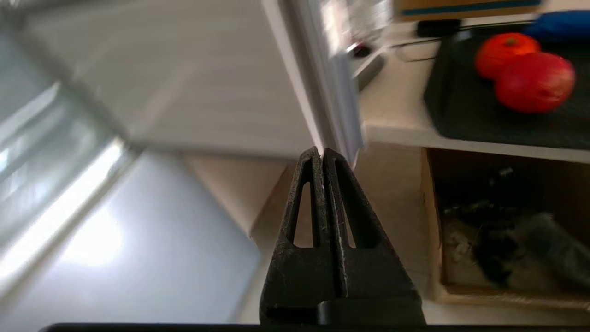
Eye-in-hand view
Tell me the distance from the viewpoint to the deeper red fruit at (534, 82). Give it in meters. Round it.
approx. 0.39 m

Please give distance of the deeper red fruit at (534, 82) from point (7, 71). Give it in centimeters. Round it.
approx. 91 cm

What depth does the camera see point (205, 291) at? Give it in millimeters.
approx. 1032 mm

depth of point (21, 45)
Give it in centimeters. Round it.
approx. 58 cm

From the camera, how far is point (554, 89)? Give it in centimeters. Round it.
approx. 39 cm

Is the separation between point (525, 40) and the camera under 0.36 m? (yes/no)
no

